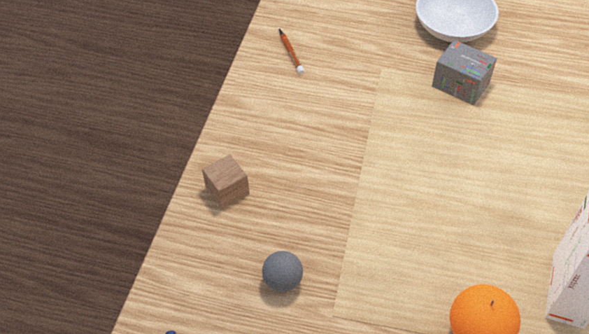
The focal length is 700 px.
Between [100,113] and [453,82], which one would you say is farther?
[100,113]

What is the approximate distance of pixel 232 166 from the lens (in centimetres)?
82.3

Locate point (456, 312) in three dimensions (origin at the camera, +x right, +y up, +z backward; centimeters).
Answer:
(16.2, -14.6, -69.6)

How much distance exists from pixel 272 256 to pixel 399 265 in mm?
147

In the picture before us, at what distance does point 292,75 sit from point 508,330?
0.456m

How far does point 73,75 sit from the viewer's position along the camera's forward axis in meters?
1.985

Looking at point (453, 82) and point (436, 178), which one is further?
point (453, 82)

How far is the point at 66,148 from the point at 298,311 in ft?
4.094

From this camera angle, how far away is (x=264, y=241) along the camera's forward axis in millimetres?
806

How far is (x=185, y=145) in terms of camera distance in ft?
5.994

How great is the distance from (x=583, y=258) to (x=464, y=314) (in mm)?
126

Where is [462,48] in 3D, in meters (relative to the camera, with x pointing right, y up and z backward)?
(0.221, 0.156, -0.918)

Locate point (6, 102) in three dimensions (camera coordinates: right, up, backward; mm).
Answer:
(-798, 178, -1929)

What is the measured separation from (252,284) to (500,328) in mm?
267

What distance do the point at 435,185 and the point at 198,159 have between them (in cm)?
29.7

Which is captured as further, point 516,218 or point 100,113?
point 100,113

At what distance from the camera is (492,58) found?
0.906m

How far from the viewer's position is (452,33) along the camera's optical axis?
1002 millimetres

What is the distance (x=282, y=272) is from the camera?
0.735 m

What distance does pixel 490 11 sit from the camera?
999mm

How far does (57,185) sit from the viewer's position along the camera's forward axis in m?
1.756

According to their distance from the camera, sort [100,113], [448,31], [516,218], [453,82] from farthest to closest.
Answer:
[100,113] > [448,31] > [453,82] > [516,218]

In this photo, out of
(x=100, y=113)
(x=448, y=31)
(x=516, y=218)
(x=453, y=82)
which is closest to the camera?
(x=516, y=218)
